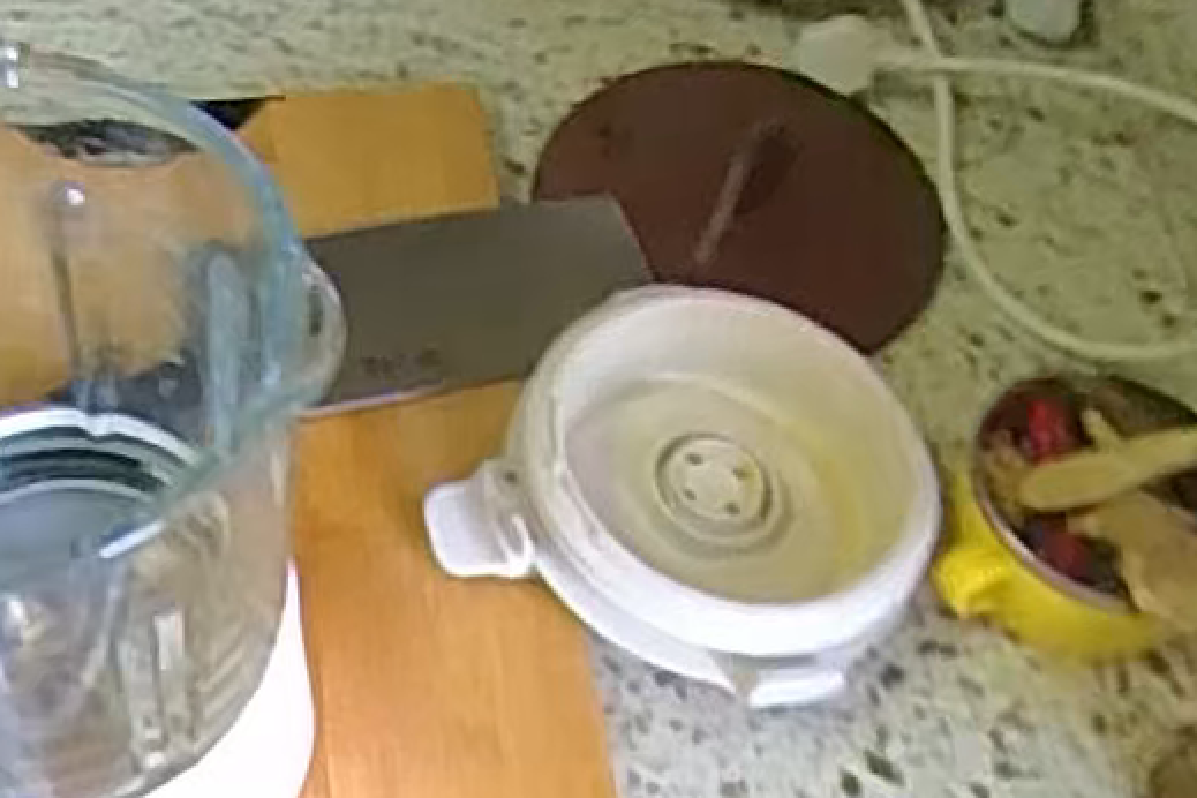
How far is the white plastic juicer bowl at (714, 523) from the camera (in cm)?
57.3
